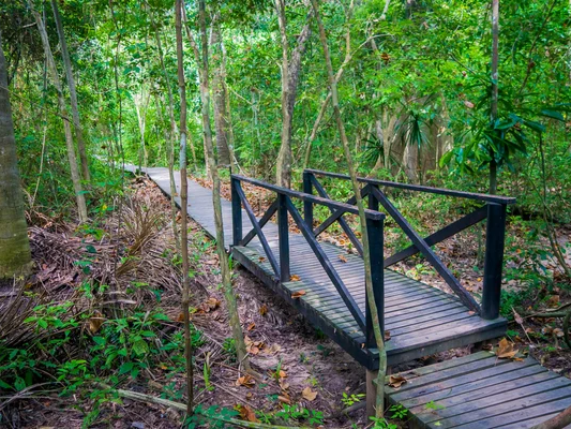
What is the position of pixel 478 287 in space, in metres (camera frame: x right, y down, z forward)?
(2.49, 0.95, 5.35)

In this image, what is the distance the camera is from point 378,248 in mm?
2813

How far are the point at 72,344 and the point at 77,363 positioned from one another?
1.73ft

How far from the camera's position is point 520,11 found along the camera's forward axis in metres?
5.75

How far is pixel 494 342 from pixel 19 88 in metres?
7.84

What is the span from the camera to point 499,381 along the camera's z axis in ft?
9.40

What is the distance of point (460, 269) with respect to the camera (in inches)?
238

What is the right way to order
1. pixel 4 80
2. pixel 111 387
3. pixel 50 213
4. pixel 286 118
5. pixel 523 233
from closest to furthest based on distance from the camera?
pixel 111 387, pixel 4 80, pixel 50 213, pixel 523 233, pixel 286 118

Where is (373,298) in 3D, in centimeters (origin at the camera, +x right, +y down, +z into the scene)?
(56, 54, 264)

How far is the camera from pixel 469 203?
654cm

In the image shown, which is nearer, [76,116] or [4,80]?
[4,80]

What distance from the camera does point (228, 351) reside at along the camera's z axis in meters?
3.60

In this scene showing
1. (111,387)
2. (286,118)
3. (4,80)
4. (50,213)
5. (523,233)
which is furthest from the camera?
(286,118)

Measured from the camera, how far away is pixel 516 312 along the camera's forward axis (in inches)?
160

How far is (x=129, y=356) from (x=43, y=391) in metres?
0.63

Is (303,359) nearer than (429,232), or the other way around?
(303,359)

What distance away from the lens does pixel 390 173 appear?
388 inches

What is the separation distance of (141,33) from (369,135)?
27.5 feet

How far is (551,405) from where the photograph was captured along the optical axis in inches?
101

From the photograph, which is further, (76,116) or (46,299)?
(76,116)

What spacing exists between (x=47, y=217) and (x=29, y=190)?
2.46 ft

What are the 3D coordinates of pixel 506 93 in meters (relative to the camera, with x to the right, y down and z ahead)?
(2.26, -1.23, 4.24)

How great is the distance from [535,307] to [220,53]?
8817 millimetres
